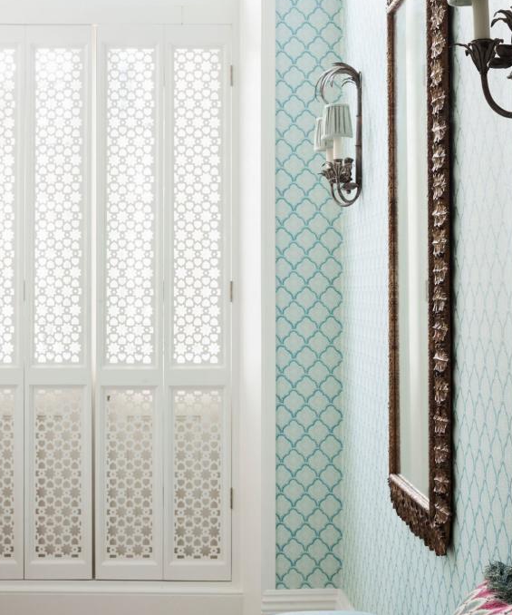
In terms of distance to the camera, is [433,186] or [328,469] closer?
[433,186]

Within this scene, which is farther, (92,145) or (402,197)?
(92,145)

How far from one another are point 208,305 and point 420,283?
161 cm

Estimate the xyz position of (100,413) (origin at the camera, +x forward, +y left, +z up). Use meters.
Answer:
(3.82, 0.61, -0.41)

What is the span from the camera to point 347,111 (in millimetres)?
2945

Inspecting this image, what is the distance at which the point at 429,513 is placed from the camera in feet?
7.29

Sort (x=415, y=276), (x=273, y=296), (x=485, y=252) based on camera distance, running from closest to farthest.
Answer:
(x=485, y=252), (x=415, y=276), (x=273, y=296)

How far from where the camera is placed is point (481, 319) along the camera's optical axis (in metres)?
1.91

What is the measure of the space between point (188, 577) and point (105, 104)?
1.88 meters

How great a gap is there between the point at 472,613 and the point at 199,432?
7.45ft

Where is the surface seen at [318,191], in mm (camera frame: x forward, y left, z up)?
(3544, -224, 415)

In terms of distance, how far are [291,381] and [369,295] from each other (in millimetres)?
594

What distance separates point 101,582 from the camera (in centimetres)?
381

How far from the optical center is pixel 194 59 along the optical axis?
3.89m

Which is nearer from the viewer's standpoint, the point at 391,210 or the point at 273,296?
the point at 391,210

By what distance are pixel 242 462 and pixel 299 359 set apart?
557 mm

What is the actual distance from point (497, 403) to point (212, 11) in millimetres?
2563

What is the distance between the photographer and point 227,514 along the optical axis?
152 inches

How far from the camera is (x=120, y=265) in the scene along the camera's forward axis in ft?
12.6

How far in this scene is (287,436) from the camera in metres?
3.52

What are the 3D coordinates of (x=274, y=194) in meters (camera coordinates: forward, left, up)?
(3.52, -0.06, 0.40)

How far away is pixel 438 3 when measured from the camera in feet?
7.01

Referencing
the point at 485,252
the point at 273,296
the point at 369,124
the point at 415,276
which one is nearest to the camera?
the point at 485,252
